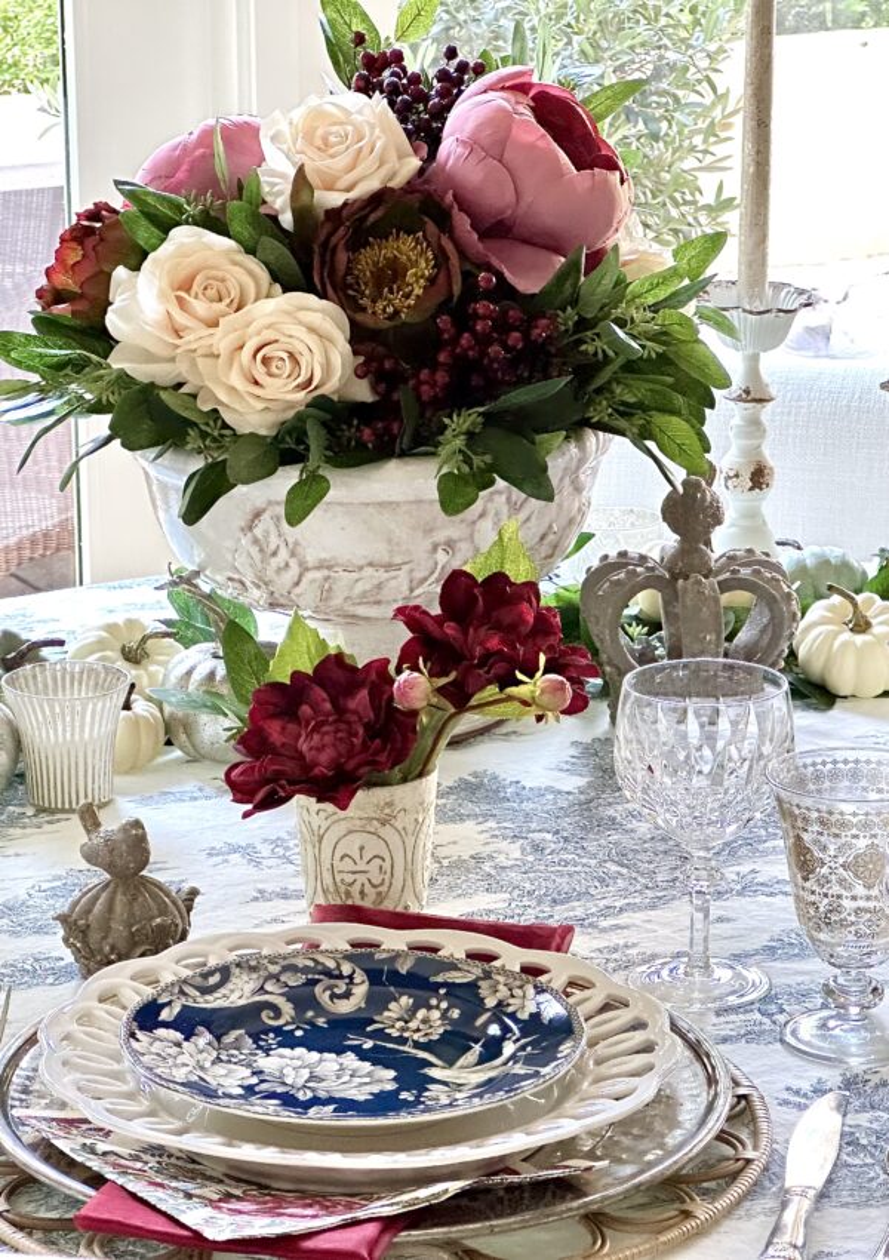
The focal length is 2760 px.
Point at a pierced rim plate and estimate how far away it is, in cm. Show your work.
Pixel: (400, 1155)
Edge pixels: (40, 1066), (671, 1062)
Span in the image = √((671 − 40)² + (1066 − 1062)²) = 631 px
True span ≈ 28.3 cm
Distance = focal length × true span / span in the image = 2760 × 28.3 / 631 = 123.8 cm
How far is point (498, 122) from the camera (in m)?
1.523
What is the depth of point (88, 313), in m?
1.582
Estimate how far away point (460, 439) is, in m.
1.517
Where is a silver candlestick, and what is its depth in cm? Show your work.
Pixel: (750, 408)
Edge pixels: (741, 547), (771, 283)
Span in the image = √((771 − 741)² + (547 − 283)²) = 266 px
True span ≈ 18.9 cm
Distance = focal length × true span / span in the image = 2760 × 18.9 / 266 = 196.1 cm
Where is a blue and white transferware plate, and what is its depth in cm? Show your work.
Pixel: (353, 1038)
Edge pixels: (122, 1038), (584, 1038)
Span in the image = 584 − 122 = 462 px
True span ≈ 21.3 cm
Distance = focal length × true span / span in the image = 2760 × 21.3 / 462 = 127.2 cm
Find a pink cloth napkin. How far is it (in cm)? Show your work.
Pixel: (323, 1242)
Edge pixels: (190, 1242), (501, 927)
Span in the image = √((501 − 190)² + (1242 − 927)²) = 443 px
True span ≈ 18.4 cm
Distance = focal length × true span / span in the image = 2760 × 18.4 / 443 = 114.6 cm
